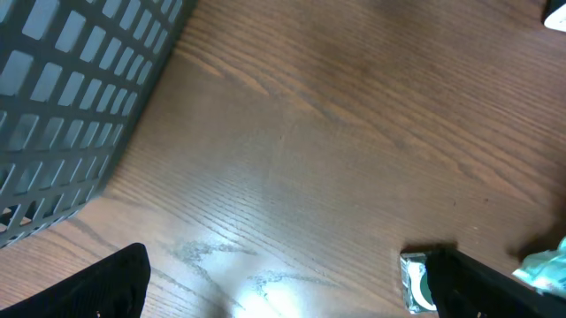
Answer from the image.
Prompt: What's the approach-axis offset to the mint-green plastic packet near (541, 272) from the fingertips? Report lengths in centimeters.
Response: 16.0 centimeters from the fingertips.

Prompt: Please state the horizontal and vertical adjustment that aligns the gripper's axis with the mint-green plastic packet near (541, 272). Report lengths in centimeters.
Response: Shift 28.6 centimeters right and 18.0 centimeters down.

